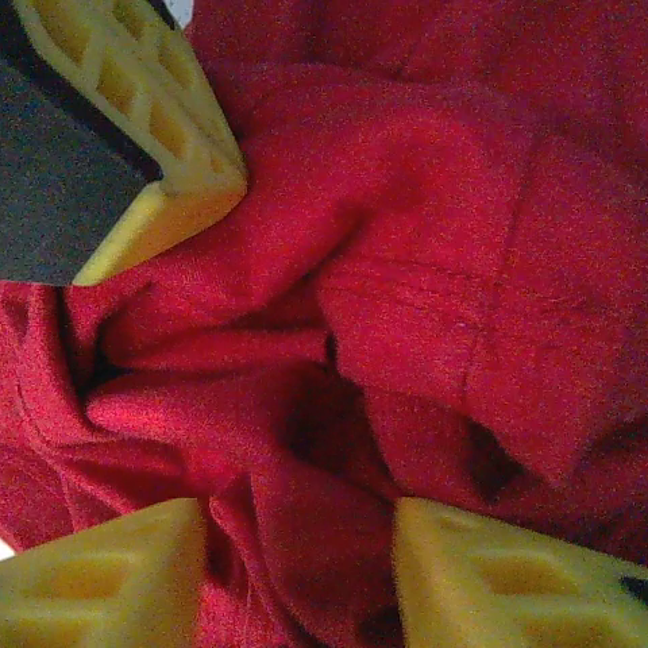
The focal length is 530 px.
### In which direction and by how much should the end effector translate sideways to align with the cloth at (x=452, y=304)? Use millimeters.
Right 26 mm.

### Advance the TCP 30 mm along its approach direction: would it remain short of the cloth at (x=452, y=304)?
No.

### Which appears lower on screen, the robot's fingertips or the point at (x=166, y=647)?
The point at (x=166, y=647).

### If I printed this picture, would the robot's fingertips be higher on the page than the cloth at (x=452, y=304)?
No.

